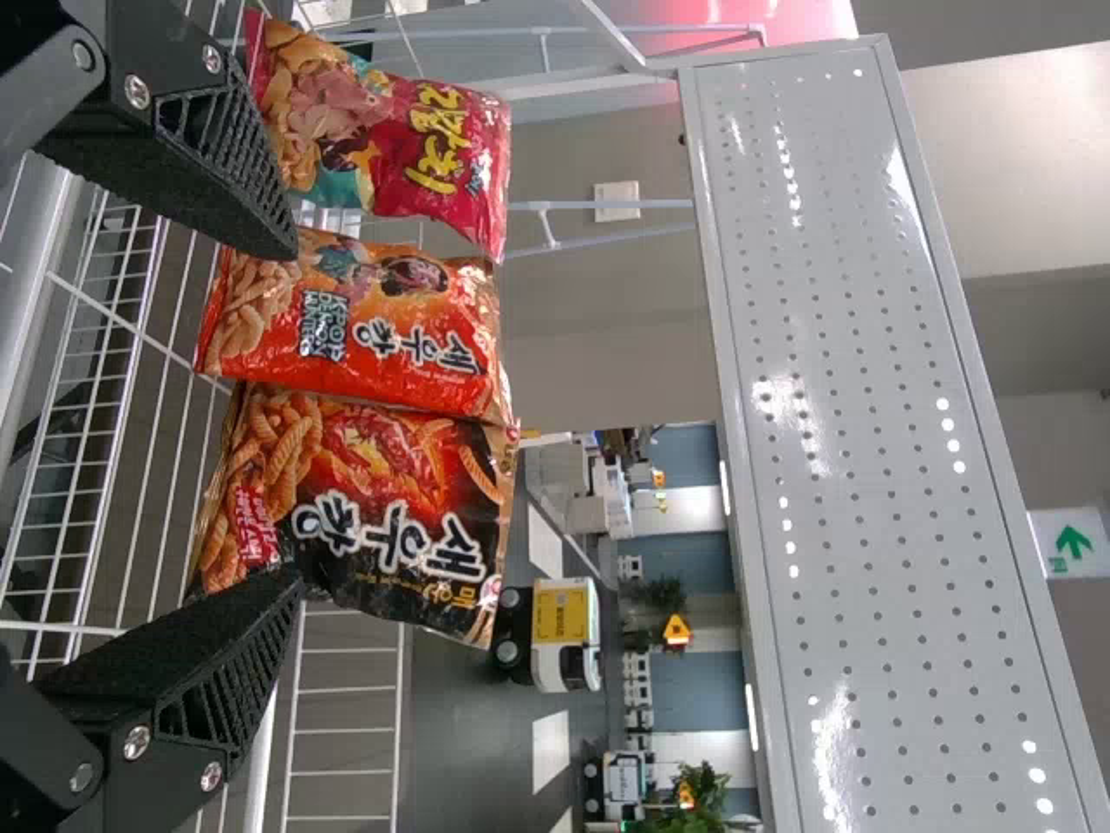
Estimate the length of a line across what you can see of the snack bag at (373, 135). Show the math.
True size ≈ 12.0 cm
Edges: (348, 206), (394, 77)
Size in the image = √((394 − 348)² + (206 − 77)²) = 137 px
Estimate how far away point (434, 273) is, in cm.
52.9
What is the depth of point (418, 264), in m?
0.529
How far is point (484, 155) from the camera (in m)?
0.589
